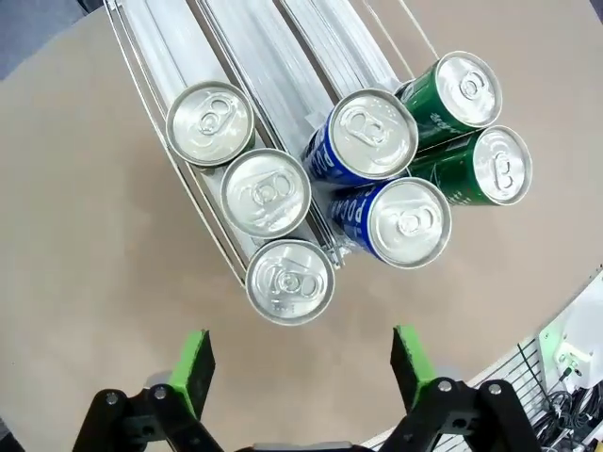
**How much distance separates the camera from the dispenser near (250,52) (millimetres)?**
292 millimetres

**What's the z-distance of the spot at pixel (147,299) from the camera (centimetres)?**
30.5 centimetres

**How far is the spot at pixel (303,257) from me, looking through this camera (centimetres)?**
19.1 centimetres

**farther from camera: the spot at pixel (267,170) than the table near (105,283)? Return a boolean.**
False

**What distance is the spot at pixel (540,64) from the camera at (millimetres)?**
337 millimetres

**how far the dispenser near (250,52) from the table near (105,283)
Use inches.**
10.6 inches

